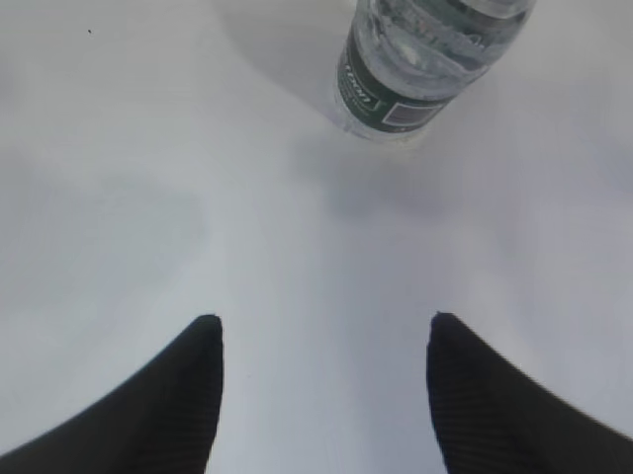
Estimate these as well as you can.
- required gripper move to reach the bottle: right: 0.031 metres; up: 0.066 metres; forward: 0.077 metres
